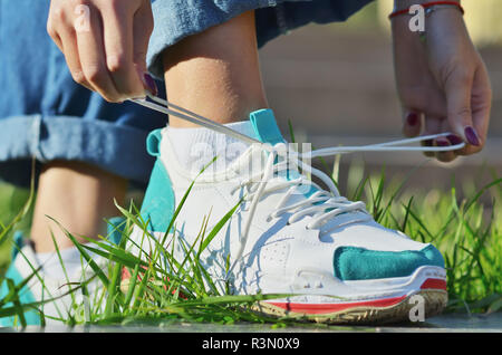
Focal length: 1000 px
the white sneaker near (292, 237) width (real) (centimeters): 11.6
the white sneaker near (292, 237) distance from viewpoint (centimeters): 78.6
